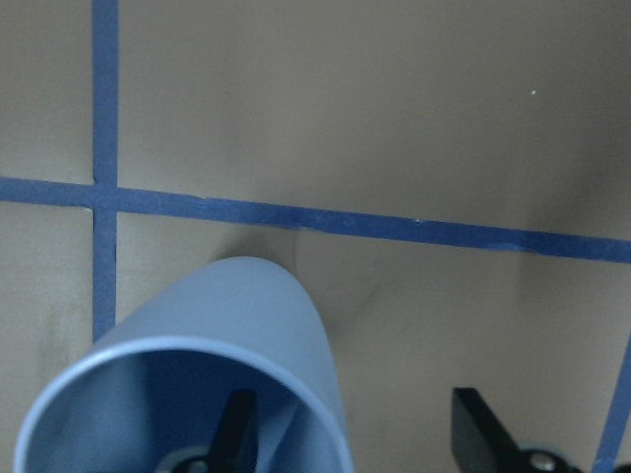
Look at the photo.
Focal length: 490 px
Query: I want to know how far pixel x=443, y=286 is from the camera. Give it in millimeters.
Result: Approximately 208 mm.
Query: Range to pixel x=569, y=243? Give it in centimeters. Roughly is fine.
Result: 20 cm from the camera.
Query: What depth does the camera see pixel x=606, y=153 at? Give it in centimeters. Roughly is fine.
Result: Roughly 19 cm.
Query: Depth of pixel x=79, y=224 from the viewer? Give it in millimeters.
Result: 203 mm, roughly.
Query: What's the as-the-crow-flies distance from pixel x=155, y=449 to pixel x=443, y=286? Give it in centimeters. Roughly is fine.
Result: 13 cm
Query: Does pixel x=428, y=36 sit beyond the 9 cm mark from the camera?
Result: Yes.
